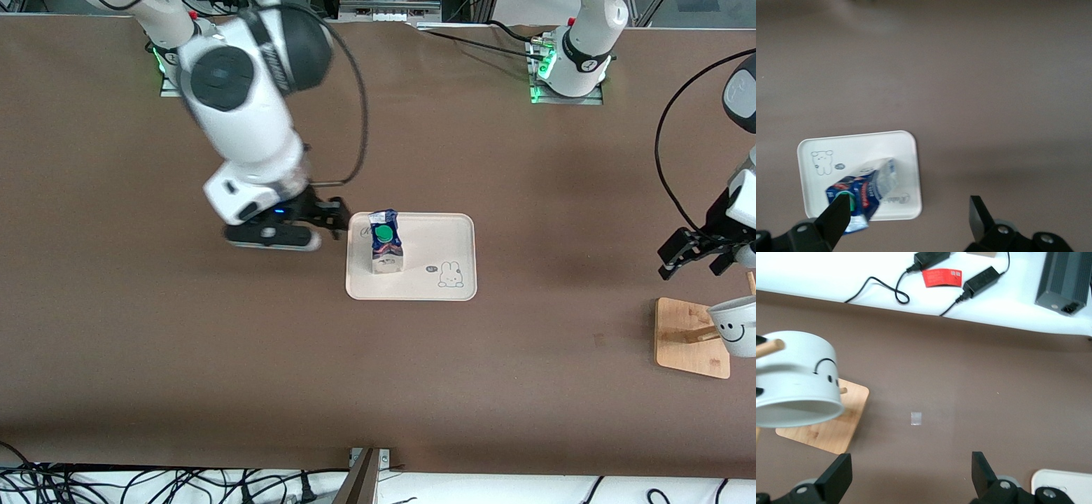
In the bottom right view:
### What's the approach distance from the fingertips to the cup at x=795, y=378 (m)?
The cup at x=795, y=378: 0.038 metres.

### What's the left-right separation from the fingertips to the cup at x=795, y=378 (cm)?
It comes to 11.7 centimetres to the left.

